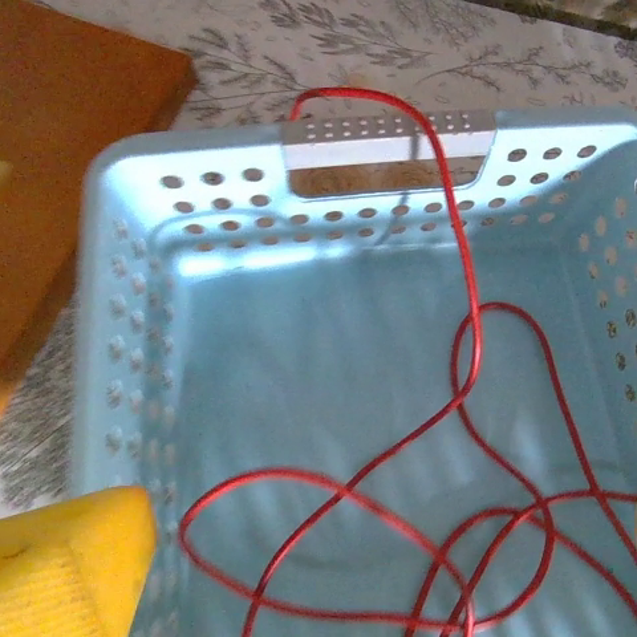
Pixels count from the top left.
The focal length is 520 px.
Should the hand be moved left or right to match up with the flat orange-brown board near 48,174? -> Left.
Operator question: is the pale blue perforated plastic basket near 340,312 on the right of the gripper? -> No.
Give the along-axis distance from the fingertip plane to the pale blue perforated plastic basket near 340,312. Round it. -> 15 centimeters.
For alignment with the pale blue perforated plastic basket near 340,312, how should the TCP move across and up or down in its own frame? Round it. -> Left: 2 centimeters / down: 3 centimeters.
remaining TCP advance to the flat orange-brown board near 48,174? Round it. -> 18 centimeters.
